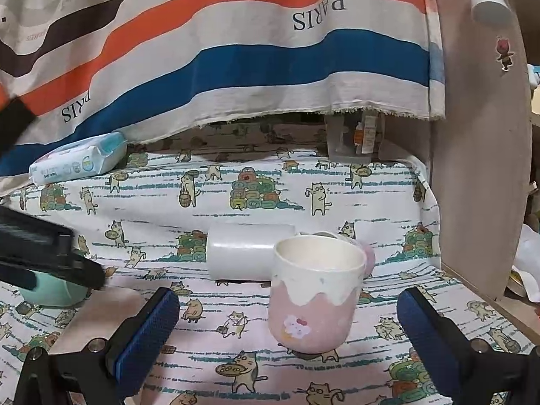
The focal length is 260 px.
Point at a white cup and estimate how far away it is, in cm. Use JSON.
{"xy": [316, 280], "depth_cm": 19.1}
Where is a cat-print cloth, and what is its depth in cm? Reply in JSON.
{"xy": [231, 403], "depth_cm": 15.9}
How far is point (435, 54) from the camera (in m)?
0.307
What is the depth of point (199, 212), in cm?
37.8
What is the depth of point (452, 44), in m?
0.287
